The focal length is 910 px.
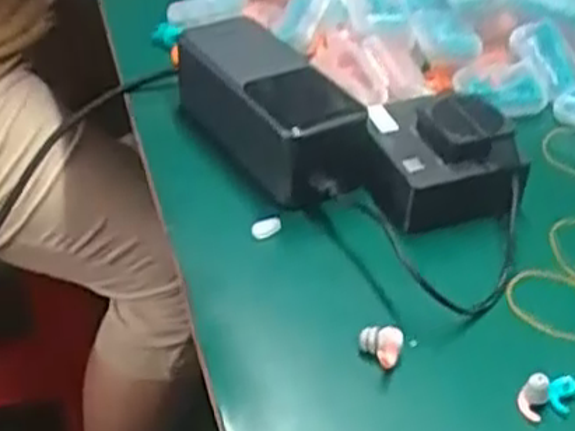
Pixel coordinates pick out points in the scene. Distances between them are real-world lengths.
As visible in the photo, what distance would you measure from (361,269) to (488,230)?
80 mm

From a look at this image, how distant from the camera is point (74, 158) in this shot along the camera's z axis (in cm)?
76.2

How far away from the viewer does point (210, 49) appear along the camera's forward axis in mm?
553

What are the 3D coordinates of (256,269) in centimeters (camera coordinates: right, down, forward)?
(-1.5, 2.7, 45.6)

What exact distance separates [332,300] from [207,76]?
6.35 inches

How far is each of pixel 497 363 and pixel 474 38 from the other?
237 millimetres

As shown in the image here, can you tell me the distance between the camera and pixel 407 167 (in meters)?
0.464

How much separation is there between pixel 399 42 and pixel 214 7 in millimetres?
139

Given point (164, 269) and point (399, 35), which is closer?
point (399, 35)

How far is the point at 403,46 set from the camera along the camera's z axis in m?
0.559

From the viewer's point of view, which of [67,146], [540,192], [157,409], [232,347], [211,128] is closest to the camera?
[232,347]

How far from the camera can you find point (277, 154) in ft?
1.546

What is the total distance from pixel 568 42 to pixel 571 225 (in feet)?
0.561

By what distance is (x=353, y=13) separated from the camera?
561 millimetres

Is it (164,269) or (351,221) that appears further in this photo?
(164,269)

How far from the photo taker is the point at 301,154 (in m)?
0.459

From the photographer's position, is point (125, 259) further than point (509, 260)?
Yes

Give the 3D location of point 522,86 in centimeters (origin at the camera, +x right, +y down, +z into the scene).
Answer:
(14.4, -7.9, 56.5)

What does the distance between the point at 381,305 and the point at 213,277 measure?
0.086 m

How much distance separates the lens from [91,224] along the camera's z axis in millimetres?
810

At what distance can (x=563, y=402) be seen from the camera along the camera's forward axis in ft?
1.275

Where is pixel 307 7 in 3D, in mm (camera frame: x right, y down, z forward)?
(12, -128, 566)

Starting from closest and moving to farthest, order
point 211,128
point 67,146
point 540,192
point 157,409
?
1. point 540,192
2. point 211,128
3. point 67,146
4. point 157,409
